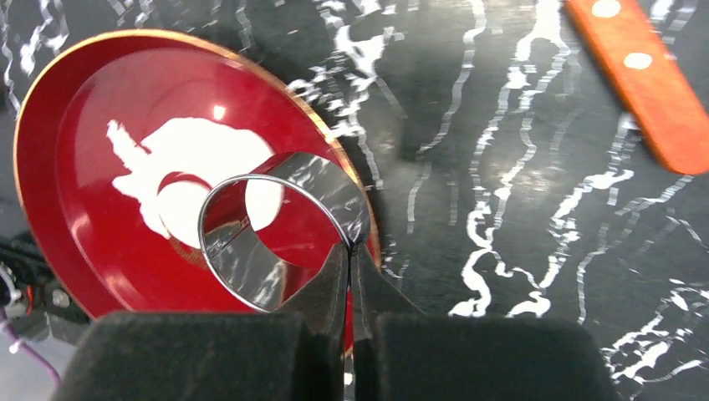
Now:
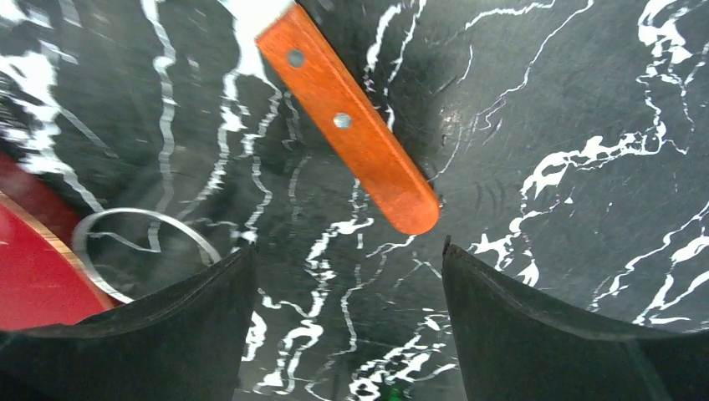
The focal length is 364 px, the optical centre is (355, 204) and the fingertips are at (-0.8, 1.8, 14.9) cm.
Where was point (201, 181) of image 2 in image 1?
[473, 138]
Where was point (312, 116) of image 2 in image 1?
[609, 60]
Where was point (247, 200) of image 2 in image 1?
[509, 156]
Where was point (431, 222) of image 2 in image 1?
out of view
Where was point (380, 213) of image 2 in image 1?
[652, 156]
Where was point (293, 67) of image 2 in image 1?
[603, 16]
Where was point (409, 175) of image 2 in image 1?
[696, 111]
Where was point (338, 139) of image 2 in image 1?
[630, 79]
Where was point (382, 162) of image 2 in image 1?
[671, 98]
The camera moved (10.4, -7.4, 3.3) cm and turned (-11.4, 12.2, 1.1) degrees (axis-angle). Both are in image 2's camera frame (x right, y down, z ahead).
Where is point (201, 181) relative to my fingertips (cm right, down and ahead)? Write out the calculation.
In image 1: (473, 138)
Lens distortion: small
Corrected for the turn = (473, 138) rotated by (11.4, -12.2, -1.1) degrees = (394, 62)
Disparity in x = 394 − 201 = 193 px
Pixels from centre = 394 − 355 = 39 px
Depth = (focal length × move right − pixels from centre × move ahead) / disparity = (364 × 10.4 − 39 × 3.3) / 193 = (3785.6 − 128.7) / 193 = 3656.9 / 193 = 18.9 cm
Right of the camera = (x − centre x) × depth / focal length = (201 − 355) × 18.9 / 364 = -8.0 cm
Down from the camera = (y − centre y) × depth / focal length = (181 − 204) × 18.9 / 364 = -1.2 cm
From the fingertips = (right, down, depth) − fingertips = (-8.0, -1.2, 18.9) − (-0.8, 1.8, 14.9) = (-7.2, -3.0, 4.0) cm
Would closing now pinch that exact spot? no
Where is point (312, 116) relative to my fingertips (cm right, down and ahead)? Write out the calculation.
In image 1: (609, 60)
Lens distortion: small
Corrected for the turn = (609, 60) rotated by (11.4, -12.2, -1.1) degrees = (522, -13)
Disparity in x = 522 − 312 = 210 px
Pixels from centre = 522 − 355 = 167 px
Depth = (focal length × move right − pixels from centre × move ahead) / disparity = (364 × 10.4 − 167 × 3.3) / 210 = (3785.6 − 551.1) / 210 = 3234.5 / 210 = 15.4 cm
Right of the camera = (x − centre x) × depth / focal length = (312 − 355) × 15.4 / 364 = -1.8 cm
Down from the camera = (y − centre y) × depth / focal length = (116 − 204) × 15.4 / 364 = -3.7 cm
From the fingertips = (right, down, depth) − fingertips = (-1.8, -3.7, 15.4) − (-0.8, 1.8, 14.9) = (-1.0, -5.5, 0.5) cm
Would closing now pinch that exact spot? no
